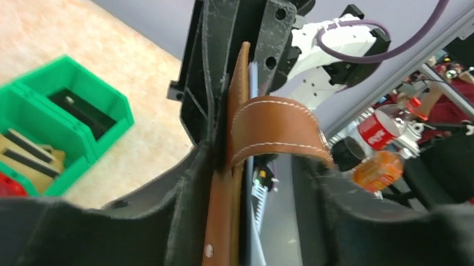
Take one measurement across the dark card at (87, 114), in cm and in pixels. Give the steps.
Physical size ~ 12.6 cm
Endpoints: (60, 90), (107, 131)
Apparent size = sqrt((107 - 60)**2 + (131 - 90)**2) = 62 px
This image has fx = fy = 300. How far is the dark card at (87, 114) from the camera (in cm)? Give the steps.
Distance = focal length * physical size / apparent size = 300 * 12.6 / 62 = 61.0 cm
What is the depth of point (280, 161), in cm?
86.9
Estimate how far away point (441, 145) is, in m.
2.674
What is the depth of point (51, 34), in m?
0.688
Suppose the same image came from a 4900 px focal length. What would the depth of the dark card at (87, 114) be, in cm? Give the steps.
Distance = focal length * physical size / apparent size = 4900 * 12.6 / 62 = 995.8 cm
